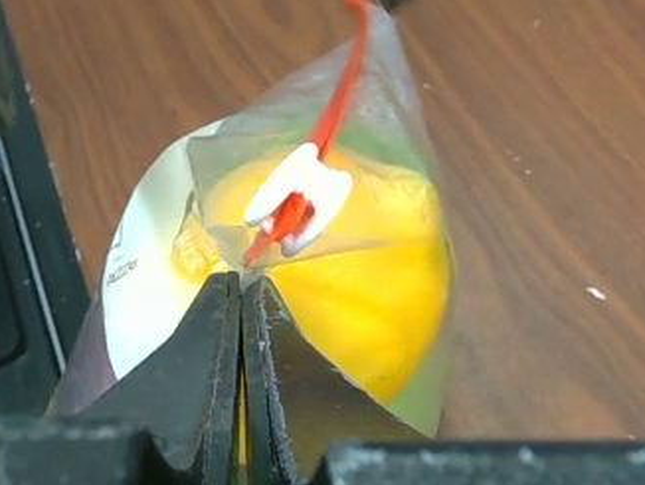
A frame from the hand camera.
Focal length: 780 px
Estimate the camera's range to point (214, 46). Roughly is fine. 19 in
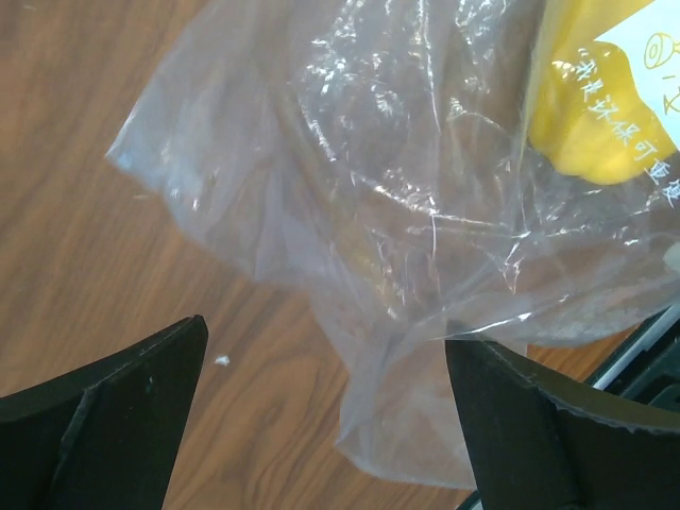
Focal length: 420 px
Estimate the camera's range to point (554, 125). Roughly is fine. 7 in
